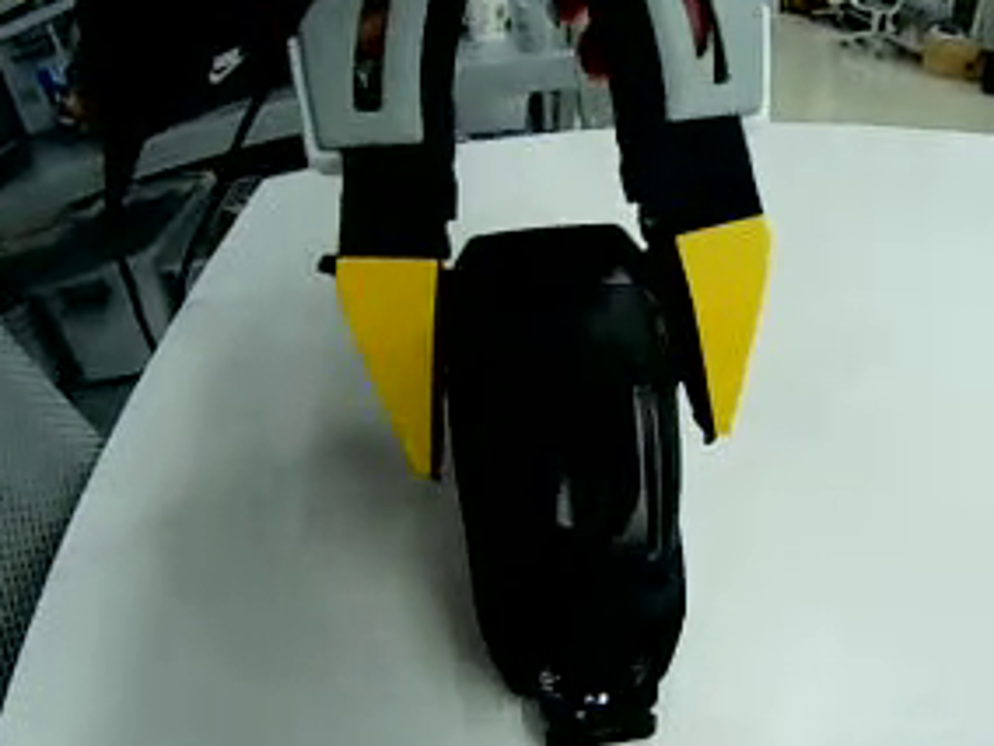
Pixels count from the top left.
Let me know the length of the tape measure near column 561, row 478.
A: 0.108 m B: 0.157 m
A: 0.108 m
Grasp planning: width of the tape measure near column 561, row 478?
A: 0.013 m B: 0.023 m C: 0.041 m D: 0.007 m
C: 0.041 m
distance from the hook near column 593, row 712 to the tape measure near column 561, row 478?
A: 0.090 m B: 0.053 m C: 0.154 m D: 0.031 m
B: 0.053 m
